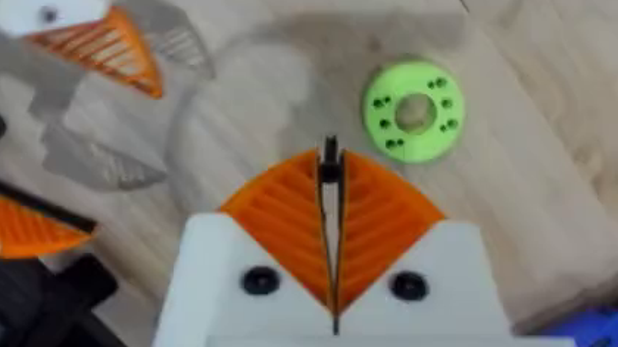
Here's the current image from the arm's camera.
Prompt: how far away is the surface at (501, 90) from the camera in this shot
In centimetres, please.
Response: Close to 48.2 cm.

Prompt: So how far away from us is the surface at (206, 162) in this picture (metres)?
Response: About 0.488 m.

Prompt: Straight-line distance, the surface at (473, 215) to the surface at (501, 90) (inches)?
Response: 4.8 in

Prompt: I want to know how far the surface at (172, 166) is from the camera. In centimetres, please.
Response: 48.8 cm.

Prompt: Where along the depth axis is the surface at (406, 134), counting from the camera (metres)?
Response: Its depth is about 0.470 m.

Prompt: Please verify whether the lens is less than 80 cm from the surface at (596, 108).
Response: yes

